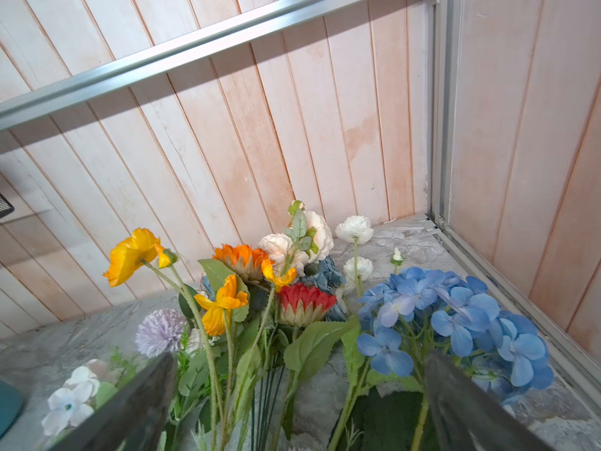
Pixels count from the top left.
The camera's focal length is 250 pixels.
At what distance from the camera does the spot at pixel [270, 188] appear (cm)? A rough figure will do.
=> 50
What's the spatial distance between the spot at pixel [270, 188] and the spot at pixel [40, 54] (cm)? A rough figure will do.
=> 39
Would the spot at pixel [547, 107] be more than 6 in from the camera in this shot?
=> yes
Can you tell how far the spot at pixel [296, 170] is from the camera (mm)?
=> 490
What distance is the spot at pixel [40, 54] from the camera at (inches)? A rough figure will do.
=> 14
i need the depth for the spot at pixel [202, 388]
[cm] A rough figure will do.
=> 31
